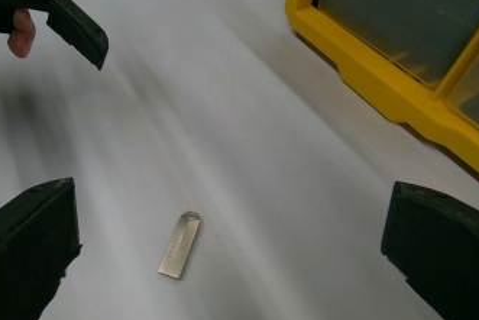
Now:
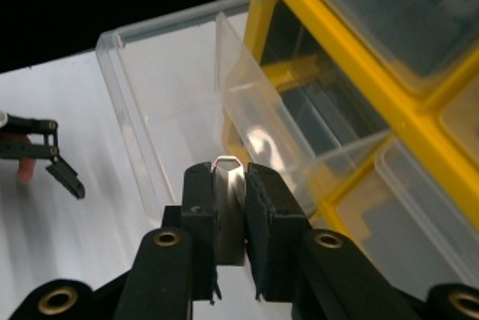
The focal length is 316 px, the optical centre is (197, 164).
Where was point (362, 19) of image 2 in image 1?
out of view
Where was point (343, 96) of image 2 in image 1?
out of view
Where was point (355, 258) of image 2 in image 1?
on the gripper
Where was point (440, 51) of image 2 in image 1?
out of view
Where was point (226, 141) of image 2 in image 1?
[294, 6]
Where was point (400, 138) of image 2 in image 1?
out of view
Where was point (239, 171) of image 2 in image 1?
moved
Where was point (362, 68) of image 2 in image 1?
out of view
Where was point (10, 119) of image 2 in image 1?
out of view
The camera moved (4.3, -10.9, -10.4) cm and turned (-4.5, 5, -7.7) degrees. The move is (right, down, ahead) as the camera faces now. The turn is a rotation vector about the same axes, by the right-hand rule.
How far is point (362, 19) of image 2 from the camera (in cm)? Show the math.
In image 1: out of view, so can't triangulate
Estimated depth ≈ 14.7 cm
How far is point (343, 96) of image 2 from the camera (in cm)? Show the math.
In image 1: out of view, so can't triangulate
Estimated depth ≈ 24.9 cm
